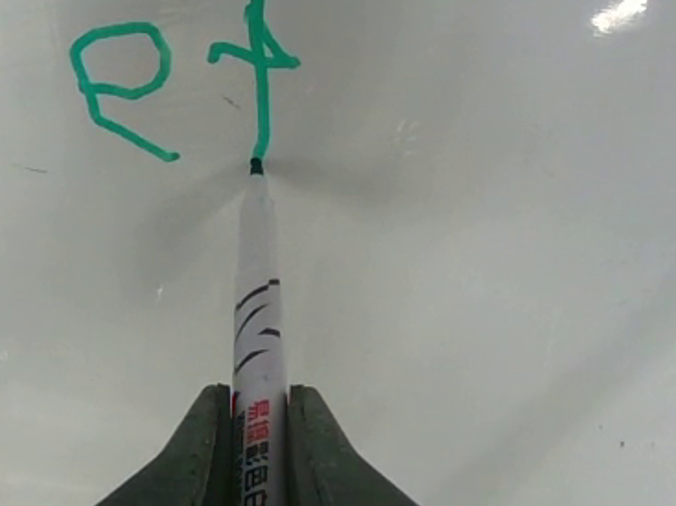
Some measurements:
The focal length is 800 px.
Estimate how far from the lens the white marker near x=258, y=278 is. 152 millimetres
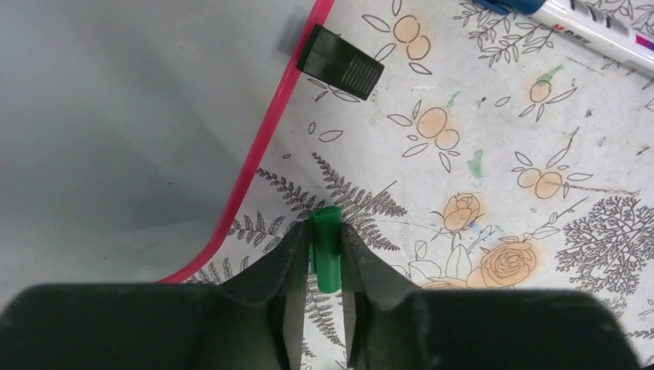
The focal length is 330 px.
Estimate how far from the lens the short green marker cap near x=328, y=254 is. 145 millimetres
